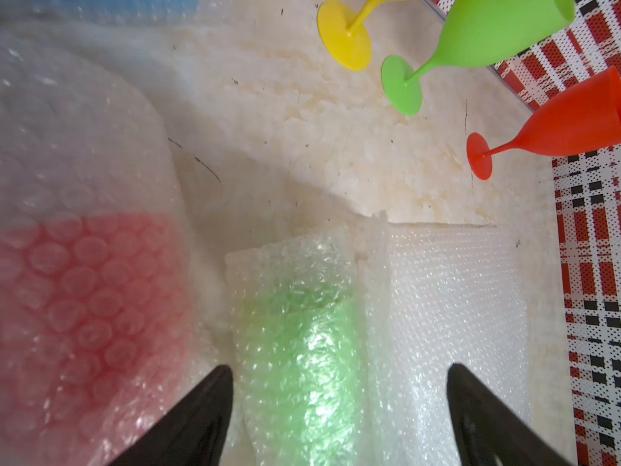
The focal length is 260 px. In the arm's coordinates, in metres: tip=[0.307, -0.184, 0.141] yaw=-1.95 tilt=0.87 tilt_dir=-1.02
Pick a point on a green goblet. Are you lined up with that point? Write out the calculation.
Green goblet: pixel (490, 30)
Spot straight below the gripper: (273, 346)
Error right in the picture ~ 0.163 m
Error up in the picture ~ 0.237 m
Picture right, in the arm's axes = (cos(yaw), sin(yaw)) = (cos(-1.95), sin(-1.95)) = (-0.370, -0.929)
Picture up, in the arm's axes = (-sin(yaw), cos(yaw)) = (0.929, -0.370)
Move = error right * picture right + error up * picture up = 0.163 * (-0.370, -0.929) + 0.237 * (0.929, -0.370) = (0.160, -0.239) m
Goal = tip + move = (0.307, -0.184) + (0.160, -0.239) = (0.467, -0.423) m
Length of the move = sqrt(0.160**2 + (-0.239)**2) = 0.288 m
Lined up (within 0.02 m)? 0.288 >= 0.02, so no
